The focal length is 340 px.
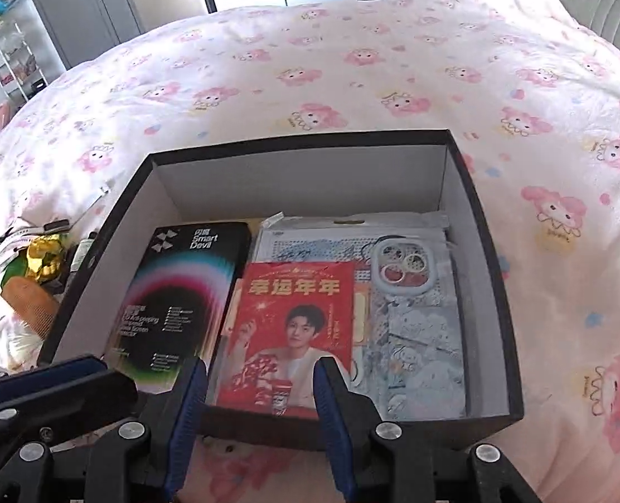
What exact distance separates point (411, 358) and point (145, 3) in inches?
90.50

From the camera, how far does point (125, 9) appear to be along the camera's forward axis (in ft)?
5.77

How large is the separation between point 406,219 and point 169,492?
29.3 centimetres

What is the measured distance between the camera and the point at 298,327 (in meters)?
0.24

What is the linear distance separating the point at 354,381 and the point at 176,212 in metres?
0.27

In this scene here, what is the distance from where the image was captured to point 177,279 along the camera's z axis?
0.940ft

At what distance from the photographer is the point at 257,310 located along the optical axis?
25.7 centimetres

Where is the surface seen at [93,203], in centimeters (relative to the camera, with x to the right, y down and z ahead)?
(-30.9, -7.6, 42.5)

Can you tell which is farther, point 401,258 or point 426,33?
point 426,33

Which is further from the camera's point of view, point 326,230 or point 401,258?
point 326,230

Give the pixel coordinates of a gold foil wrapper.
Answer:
[42, 258]

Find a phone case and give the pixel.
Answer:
(407, 268)

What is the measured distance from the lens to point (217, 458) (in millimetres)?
218

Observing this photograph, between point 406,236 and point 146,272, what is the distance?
238 mm

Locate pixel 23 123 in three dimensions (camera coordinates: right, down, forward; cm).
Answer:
(-83.8, -41.8, 71.8)

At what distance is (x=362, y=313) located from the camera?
9.69 inches

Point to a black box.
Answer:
(458, 430)

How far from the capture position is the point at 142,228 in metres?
0.31

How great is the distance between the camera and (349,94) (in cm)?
52.5

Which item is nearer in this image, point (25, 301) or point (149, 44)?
point (25, 301)

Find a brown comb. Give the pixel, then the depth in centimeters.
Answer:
[32, 307], 30.9 centimeters

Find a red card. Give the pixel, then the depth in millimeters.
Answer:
(291, 324), 246 millimeters

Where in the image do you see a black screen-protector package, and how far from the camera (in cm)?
(180, 297), 27.4 cm
